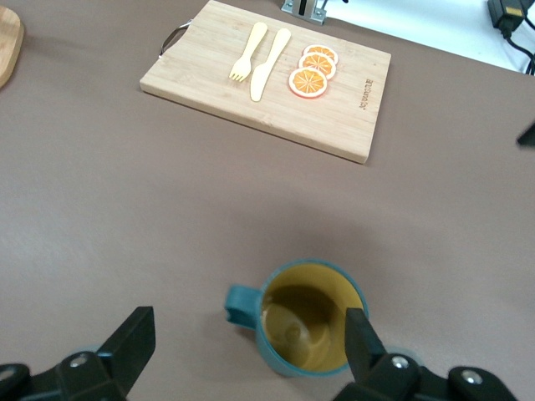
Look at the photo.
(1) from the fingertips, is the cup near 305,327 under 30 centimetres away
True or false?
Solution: true
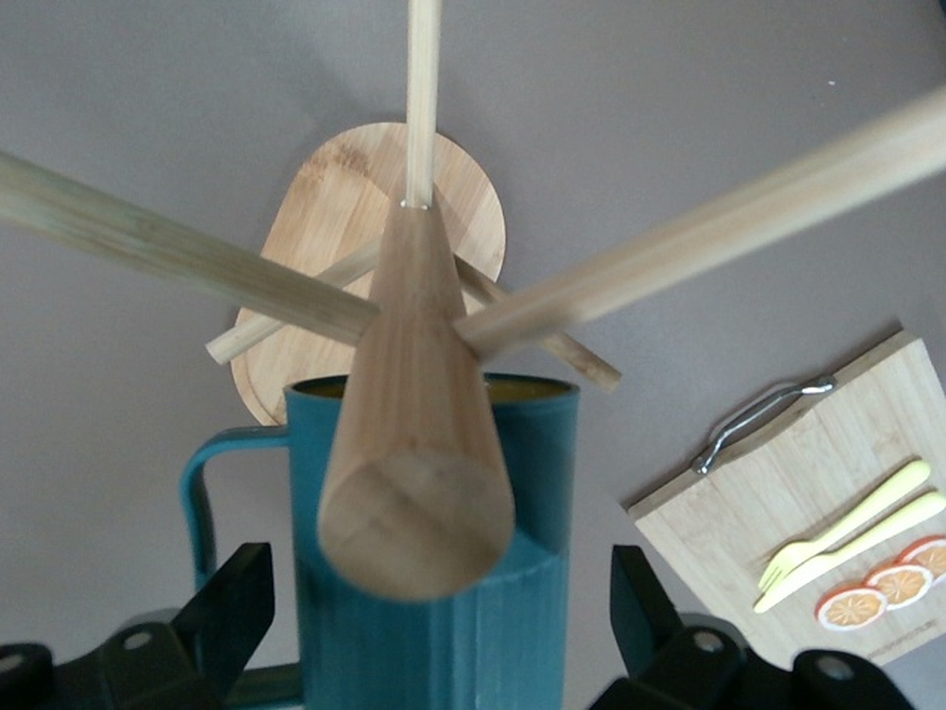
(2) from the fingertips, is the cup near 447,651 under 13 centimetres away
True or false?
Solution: true
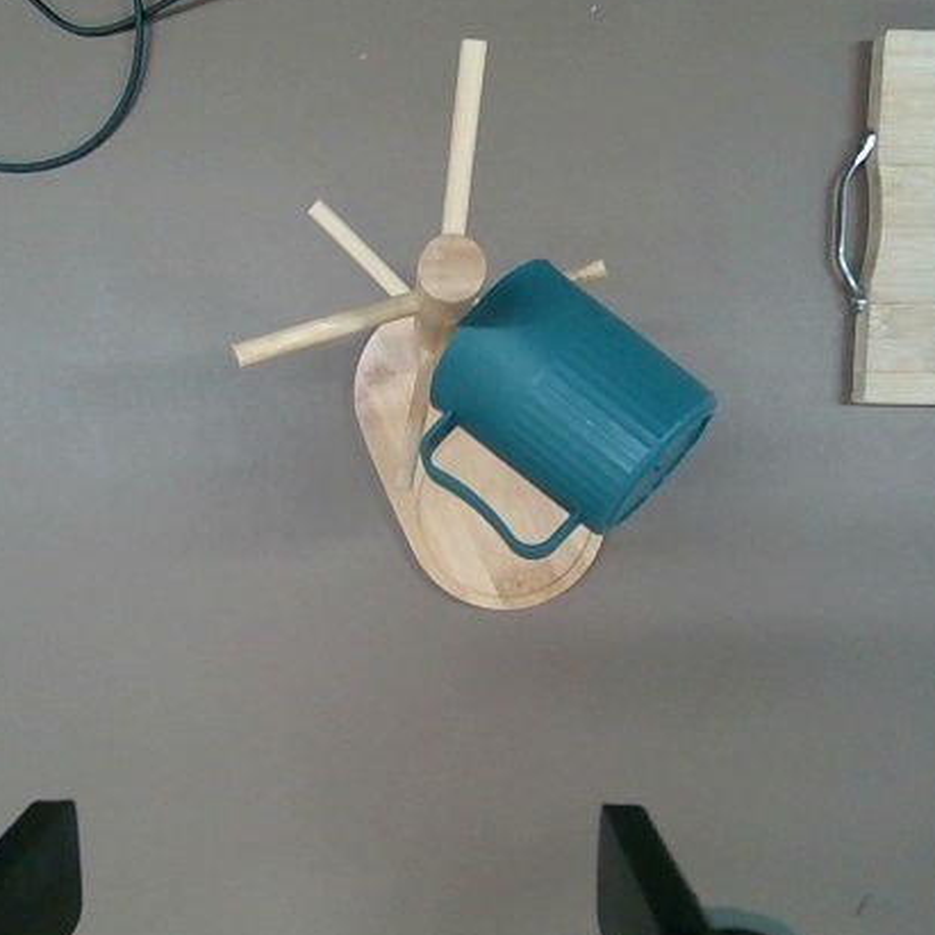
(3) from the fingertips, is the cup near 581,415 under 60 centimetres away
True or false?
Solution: true
